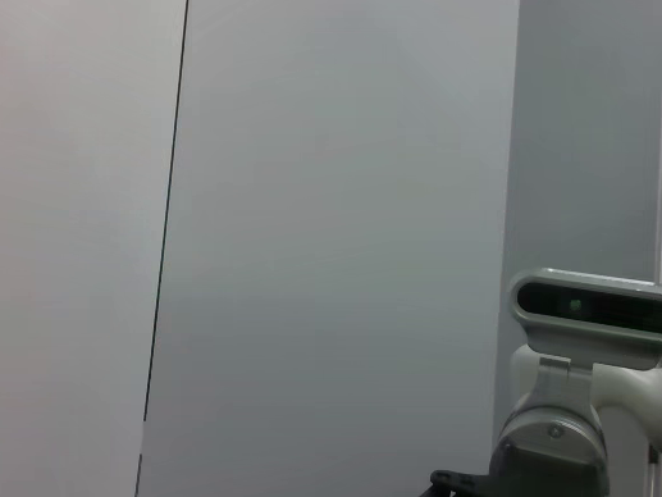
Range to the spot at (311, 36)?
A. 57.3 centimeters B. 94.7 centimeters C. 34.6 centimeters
B
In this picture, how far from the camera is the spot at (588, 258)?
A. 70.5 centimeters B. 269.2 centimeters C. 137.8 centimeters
C
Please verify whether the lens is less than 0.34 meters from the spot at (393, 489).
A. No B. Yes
A
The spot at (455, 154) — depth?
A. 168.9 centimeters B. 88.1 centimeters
B
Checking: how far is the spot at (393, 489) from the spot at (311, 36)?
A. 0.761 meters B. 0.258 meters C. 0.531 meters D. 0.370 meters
C
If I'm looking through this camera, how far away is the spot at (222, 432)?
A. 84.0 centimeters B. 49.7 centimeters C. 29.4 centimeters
A
